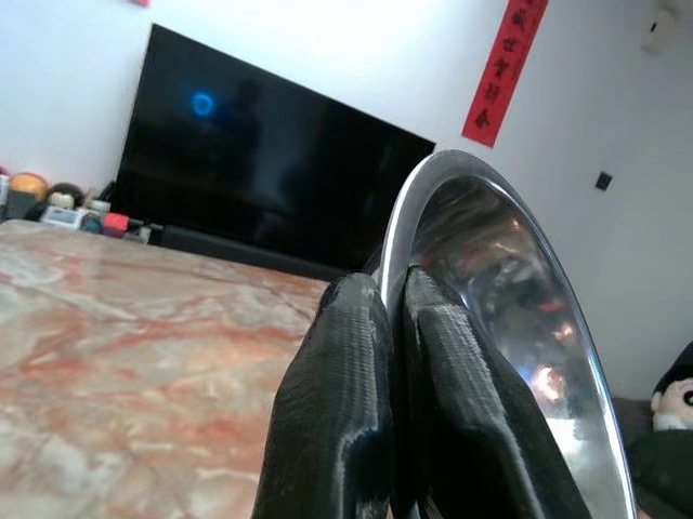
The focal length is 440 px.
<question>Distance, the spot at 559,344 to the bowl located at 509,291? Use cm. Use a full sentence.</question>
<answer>The direct distance between the spot at 559,344 and the bowl located at 509,291 works out to 3.7 cm.</answer>
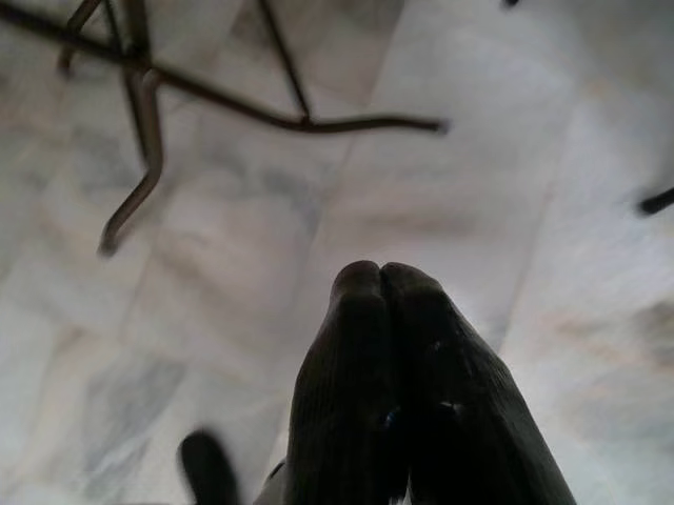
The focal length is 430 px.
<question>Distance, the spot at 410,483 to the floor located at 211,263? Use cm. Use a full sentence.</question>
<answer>The direct distance between the spot at 410,483 and the floor located at 211,263 works out to 70.2 cm.</answer>
